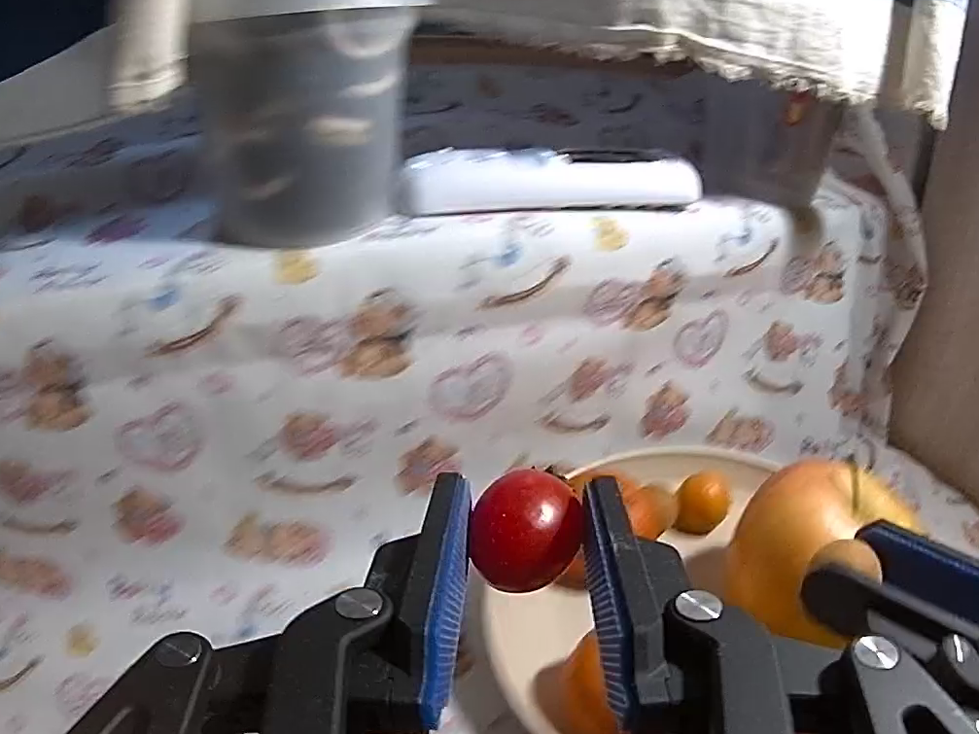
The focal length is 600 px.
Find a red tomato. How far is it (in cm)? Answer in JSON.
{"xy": [524, 532], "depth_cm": 11.4}
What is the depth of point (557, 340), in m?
0.267
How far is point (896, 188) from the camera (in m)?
0.328
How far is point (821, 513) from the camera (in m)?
0.194
